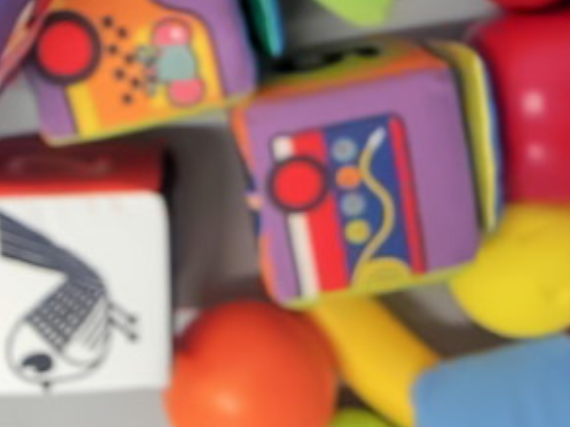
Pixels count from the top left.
please estimate depth for the bird drawing seen at (57, 287)
Report lengths in inches.

14.1

depth of the orange ball seen at (248, 385)
Report lengths in inches.

15.3

How far is pixel (336, 45) from where the picture was taken in inches?

15.9

Looking at this photo, what's the depth of pixel (123, 65) in inches?

13.2

Estimate the extra distance from the camera to pixel (26, 426) compared with pixel (10, 291). Report lengths in inches.

3.9

Depth check: is pixel (383, 166) in front of pixel (100, 143) from the camera's point of view? (yes/no)

yes

please estimate depth for pixel (522, 116)
Report lengths in inches.

14.7

